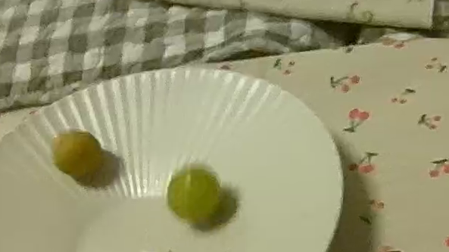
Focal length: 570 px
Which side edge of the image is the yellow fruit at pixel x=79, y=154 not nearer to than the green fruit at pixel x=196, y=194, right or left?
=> right
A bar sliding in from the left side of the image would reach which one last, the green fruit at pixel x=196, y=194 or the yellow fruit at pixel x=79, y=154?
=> the green fruit
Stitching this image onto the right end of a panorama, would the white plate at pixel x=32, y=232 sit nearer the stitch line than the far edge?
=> yes
